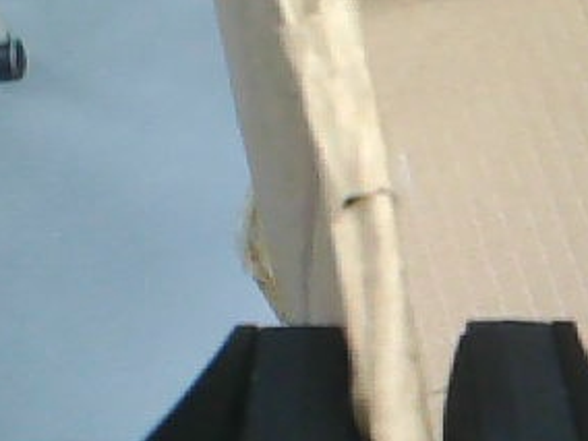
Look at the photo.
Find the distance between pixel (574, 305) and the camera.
301 millimetres.
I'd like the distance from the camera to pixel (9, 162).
1138 millimetres.
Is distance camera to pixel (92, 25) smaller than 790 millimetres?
No.
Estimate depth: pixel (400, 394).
96 millimetres.
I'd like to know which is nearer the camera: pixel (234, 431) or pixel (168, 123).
Pixel (234, 431).
